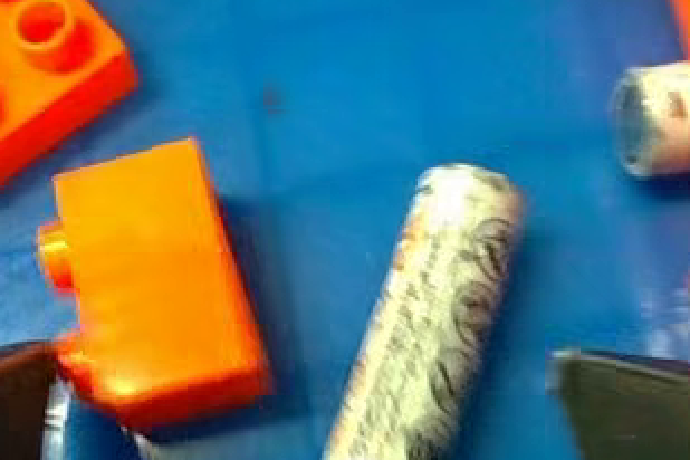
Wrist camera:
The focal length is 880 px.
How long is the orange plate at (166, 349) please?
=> I make the orange plate at (166, 349) about 34 millimetres.
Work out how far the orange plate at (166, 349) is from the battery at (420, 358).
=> They're about 30 millimetres apart.
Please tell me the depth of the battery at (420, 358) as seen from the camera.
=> I'd say 103 millimetres.
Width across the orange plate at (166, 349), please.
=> It measures about 20 millimetres.
